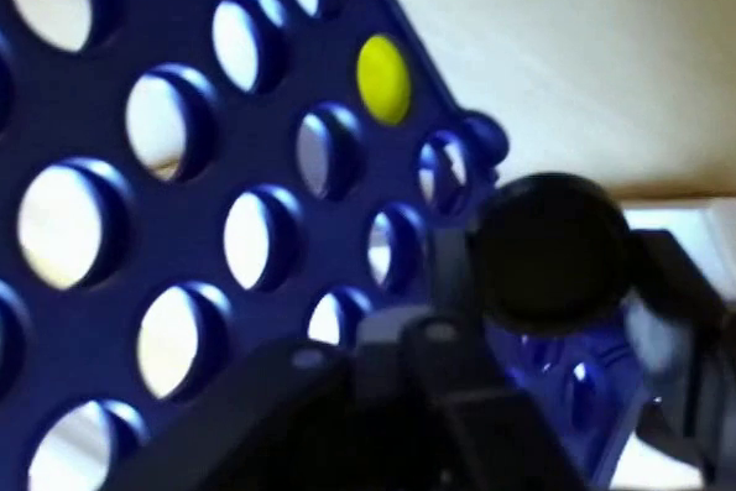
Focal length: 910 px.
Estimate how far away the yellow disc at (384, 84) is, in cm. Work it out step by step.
True size ≈ 2.6 cm
Edge pixels: (372, 37), (395, 124)
Size in pixels = √((395 - 372)² + (124 - 37)²) = 90 px
Distance = focal length · true size / size in pixels = 910 · 2.6 / 90 = 26.3 cm
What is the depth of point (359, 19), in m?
0.251
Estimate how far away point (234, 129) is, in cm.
21.5
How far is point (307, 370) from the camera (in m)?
0.118
